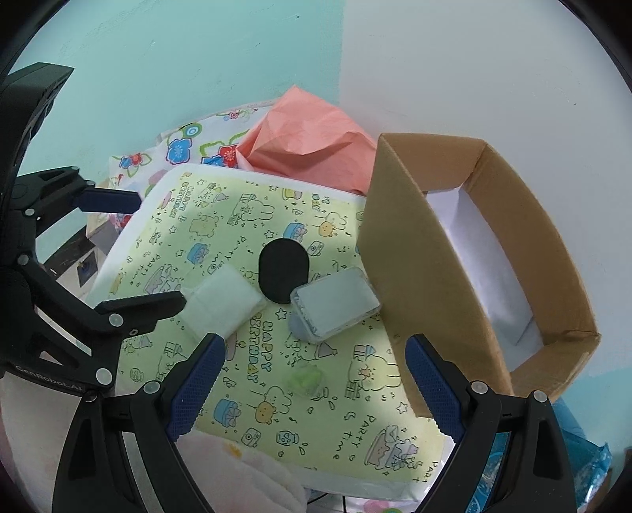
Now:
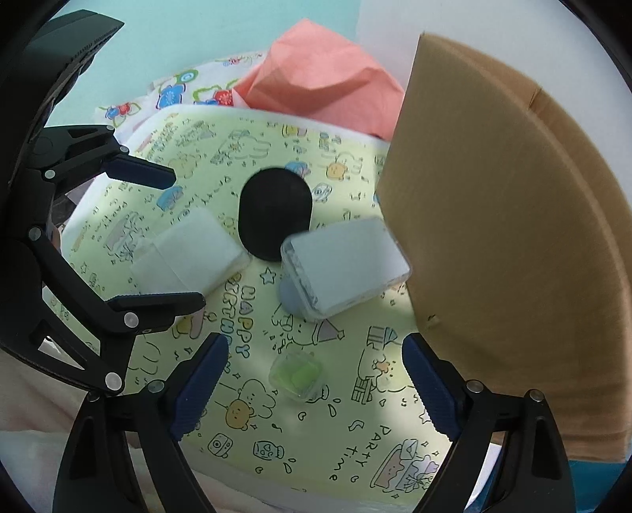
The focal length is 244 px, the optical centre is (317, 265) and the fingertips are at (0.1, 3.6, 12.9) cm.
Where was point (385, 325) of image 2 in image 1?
[366, 343]
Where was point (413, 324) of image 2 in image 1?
[387, 342]
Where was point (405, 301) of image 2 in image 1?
[379, 326]
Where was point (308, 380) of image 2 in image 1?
[313, 384]
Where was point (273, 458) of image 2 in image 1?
[291, 443]
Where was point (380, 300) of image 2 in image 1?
[361, 326]
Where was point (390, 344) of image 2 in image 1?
[370, 356]
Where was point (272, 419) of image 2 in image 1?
[289, 414]
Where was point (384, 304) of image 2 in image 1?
[364, 328]
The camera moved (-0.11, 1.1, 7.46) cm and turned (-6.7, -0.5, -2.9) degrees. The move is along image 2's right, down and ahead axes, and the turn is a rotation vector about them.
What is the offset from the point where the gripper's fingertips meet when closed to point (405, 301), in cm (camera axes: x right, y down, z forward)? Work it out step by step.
Same point in image 1: (379, 326)
Lens distortion: small
With the camera's turn undone = (379, 326) rotated by (6.7, 0.5, 2.9) degrees = (377, 300)
Disparity in x = 377 − 405 = -28 px
Pixels from centre = 377 − 317 = 60 px
Depth = (focal length × move right − pixels from centre × move ahead) / disparity = (244 × (-0.11) − 60 × 7.46) / (-28) = (-26.84 − 447.6) / (-28) = -474.44 / (-28) = 16.9 cm
Right of the camera ≈ 6.5 cm
Down from the camera ≈ 2.7 cm
From the fingertips = (right, down, depth) − fingertips = (6.5, 2.7, 16.9) − (0.1, 3.6, 12.9) = (6.4, -0.9, 4.0) cm
Is that point where the fingertips would close? no
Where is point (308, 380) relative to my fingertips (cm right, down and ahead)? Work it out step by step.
Same point in image 1: (313, 384)
Lens distortion: too large to triangulate
Estimated depth ≈ 14.4 cm
Right of the camera ≈ -0.6 cm
Down from the camera ≈ 7.4 cm
From the fingertips = (right, down, depth) − fingertips = (-0.6, 7.4, 14.4) − (0.1, 3.6, 12.9) = (-0.7, 3.8, 1.5) cm
Is that point where the fingertips would close? no
